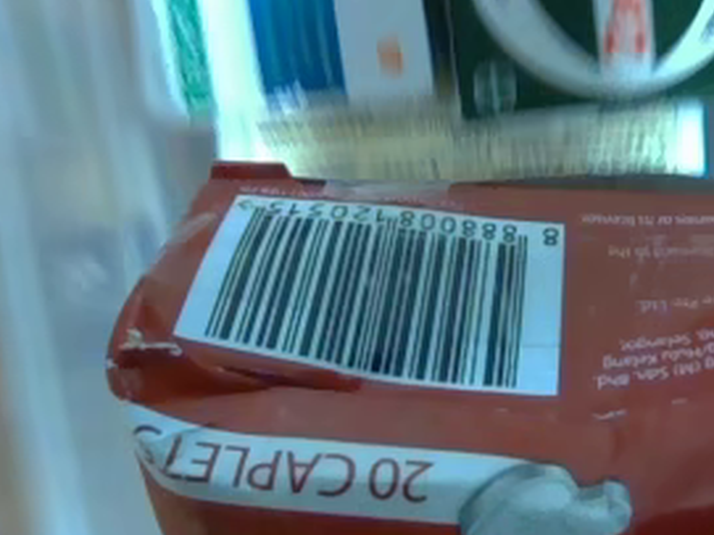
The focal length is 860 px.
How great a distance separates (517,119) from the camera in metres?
0.150

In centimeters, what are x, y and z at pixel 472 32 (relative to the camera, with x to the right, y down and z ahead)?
(2.0, -4.0, 14.4)

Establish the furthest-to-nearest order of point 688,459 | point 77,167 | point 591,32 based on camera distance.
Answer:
point 77,167
point 591,32
point 688,459

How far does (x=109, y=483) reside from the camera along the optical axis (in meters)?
0.220

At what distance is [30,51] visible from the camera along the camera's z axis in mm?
208

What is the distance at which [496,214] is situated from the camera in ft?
0.219

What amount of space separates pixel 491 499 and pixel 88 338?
0.176 metres

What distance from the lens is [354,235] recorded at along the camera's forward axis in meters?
0.066

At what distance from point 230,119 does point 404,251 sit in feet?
0.311

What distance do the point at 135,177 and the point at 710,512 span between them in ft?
0.581

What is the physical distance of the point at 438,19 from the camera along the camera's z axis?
0.470ft

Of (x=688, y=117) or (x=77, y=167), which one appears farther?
(x=77, y=167)

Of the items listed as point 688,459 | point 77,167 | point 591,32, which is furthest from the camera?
point 77,167

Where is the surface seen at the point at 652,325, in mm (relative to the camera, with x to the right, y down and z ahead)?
(21, 4, 59)

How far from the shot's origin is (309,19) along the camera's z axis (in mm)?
142

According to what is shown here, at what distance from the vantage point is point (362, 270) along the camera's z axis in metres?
0.064

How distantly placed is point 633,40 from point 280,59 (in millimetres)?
60

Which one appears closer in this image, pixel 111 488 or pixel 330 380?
pixel 330 380

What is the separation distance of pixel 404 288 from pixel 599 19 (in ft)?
0.323

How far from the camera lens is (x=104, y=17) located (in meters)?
0.205

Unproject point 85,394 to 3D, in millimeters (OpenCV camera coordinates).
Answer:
(-63, 30, 218)

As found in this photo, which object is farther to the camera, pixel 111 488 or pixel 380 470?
pixel 111 488
